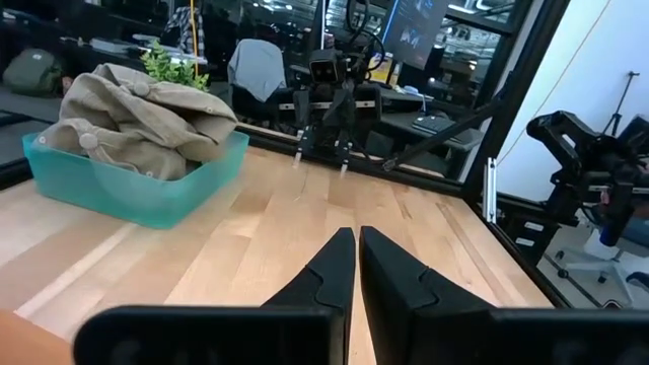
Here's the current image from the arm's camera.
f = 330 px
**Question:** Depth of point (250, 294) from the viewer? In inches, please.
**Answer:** 13.4

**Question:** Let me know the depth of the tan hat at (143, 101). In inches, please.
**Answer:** 15.2

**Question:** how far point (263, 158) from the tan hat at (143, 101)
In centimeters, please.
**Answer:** 34.6

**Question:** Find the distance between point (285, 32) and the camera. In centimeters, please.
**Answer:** 339.4

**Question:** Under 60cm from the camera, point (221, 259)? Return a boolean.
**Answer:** True

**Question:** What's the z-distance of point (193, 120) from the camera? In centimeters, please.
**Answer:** 43.2

